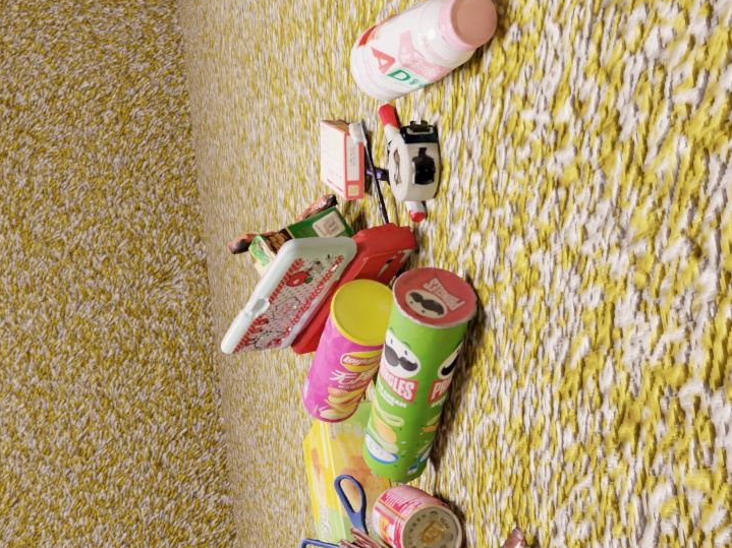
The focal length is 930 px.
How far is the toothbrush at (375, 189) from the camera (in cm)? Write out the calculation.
Edges: (356, 124), (390, 280)
Actual size parallel to the image plane: about 16.8 cm
Size in the image = sqrt((390 - 356)^2 + (280 - 124)^2) = 160 px
Distance = focal length * actual size / size in the image = 930 * 16.8 / 160 = 97.7 cm
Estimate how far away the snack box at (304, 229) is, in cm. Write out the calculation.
Edges: (249, 255), (343, 216)
Actual size parallel to the image plane: about 12.0 cm
Size in the image = sqrt((343 - 249)^2 + (255 - 216)^2) = 102 px
Distance = focal length * actual size / size in the image = 930 * 12.0 / 102 = 109.4 cm
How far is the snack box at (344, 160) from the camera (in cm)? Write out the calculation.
Edges: (343, 120), (343, 198)
Actual size parallel to the image plane: about 9.4 cm
Size in the image = 198 - 120 = 78 px
Distance = focal length * actual size / size in the image = 930 * 9.4 / 78 = 112.1 cm
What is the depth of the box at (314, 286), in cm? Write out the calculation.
Edges: (239, 352), (385, 224)
Actual size parallel to the image plane: about 20.0 cm
Size in the image = sqrt((385 - 239)^2 + (352 - 224)^2) = 194 px
Distance = focal length * actual size / size in the image = 930 * 20.0 / 194 = 95.9 cm
